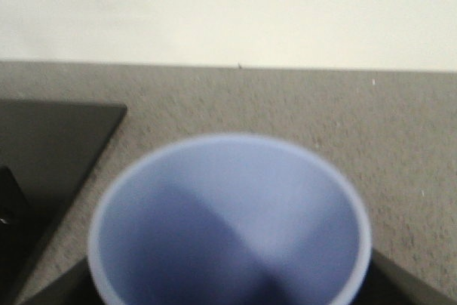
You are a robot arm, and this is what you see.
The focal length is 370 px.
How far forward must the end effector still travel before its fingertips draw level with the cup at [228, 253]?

~2.9 centimeters

